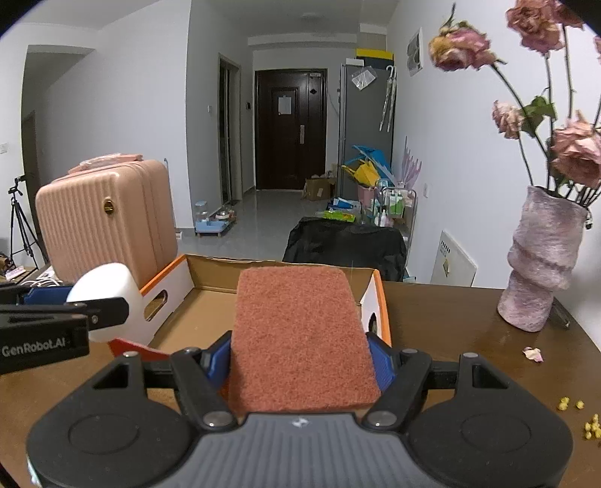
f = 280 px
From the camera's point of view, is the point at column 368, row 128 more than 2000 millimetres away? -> yes
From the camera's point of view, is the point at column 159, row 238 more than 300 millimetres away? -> yes
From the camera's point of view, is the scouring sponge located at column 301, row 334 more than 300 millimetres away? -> no
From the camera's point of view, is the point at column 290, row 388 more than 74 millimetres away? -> yes
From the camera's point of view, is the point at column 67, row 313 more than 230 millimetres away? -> no
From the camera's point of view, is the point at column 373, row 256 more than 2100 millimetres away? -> no
